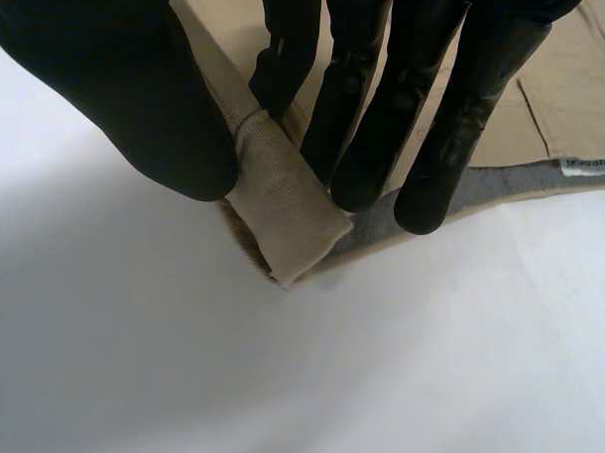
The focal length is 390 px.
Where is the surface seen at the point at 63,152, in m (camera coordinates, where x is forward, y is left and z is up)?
(0.150, 0.093, 0.029)

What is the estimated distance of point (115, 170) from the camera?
0.502ft

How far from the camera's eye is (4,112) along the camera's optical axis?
148 mm

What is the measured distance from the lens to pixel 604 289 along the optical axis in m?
0.238

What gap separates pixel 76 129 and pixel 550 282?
251 millimetres

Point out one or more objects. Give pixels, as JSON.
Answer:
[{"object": "tan cloth", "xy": [284, 217]}]

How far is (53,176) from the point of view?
14.7 centimetres

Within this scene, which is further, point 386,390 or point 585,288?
point 585,288

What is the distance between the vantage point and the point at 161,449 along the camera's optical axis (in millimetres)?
132

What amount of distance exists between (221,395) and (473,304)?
0.418 feet

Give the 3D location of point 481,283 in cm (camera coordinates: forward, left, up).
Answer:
(20.0, -9.2, -2.9)

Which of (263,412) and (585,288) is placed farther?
(585,288)

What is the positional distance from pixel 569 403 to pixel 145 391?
206 millimetres

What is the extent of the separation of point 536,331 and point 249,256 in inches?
6.23

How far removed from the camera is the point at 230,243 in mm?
160

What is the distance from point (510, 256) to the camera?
0.703 ft

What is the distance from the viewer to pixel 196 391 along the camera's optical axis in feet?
0.461
